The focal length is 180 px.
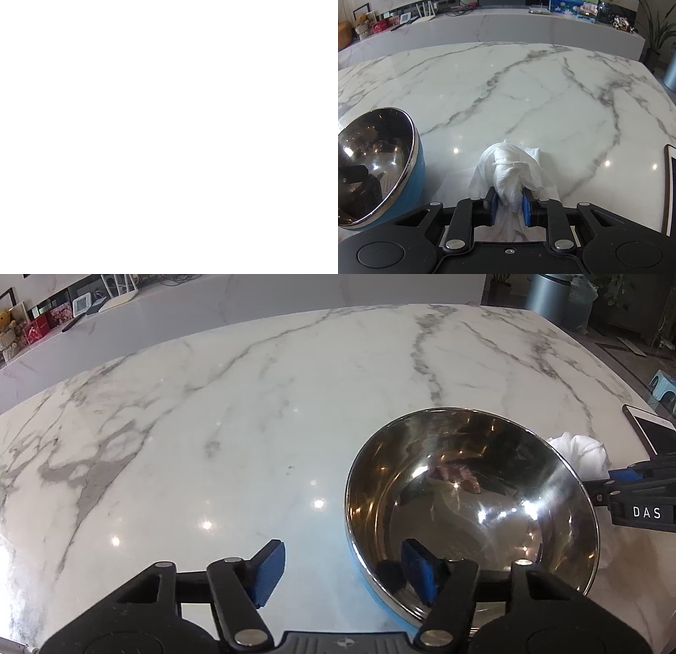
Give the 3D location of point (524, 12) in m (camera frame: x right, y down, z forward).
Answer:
(0.127, -0.967, 1.186)

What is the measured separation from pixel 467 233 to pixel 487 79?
0.972ft

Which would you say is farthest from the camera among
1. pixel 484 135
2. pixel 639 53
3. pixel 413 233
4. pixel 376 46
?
pixel 376 46

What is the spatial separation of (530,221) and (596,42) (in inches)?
57.37

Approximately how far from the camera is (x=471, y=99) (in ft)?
0.932

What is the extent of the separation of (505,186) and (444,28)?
4.983 feet

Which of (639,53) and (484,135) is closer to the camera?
(484,135)

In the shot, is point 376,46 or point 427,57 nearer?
point 427,57

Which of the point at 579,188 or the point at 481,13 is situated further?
the point at 481,13

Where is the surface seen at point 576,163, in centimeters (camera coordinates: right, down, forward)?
(8.1, 3.0, 20.4)

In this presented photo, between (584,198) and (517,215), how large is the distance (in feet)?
0.299

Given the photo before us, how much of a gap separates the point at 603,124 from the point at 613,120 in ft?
0.080

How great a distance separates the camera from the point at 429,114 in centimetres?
26.5

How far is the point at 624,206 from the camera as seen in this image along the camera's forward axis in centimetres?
16.4

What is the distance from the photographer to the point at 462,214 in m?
0.077

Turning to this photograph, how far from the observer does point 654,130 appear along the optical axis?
23.7 centimetres

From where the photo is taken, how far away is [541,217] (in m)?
0.094

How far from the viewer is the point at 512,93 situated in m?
0.292

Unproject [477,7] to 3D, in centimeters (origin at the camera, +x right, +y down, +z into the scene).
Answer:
(-26.2, -115.5, 134.0)

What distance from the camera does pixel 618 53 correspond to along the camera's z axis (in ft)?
3.820

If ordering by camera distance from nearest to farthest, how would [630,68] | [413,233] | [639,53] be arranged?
[413,233]
[630,68]
[639,53]

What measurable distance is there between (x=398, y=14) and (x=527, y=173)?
2.084m

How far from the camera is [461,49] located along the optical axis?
42.9cm
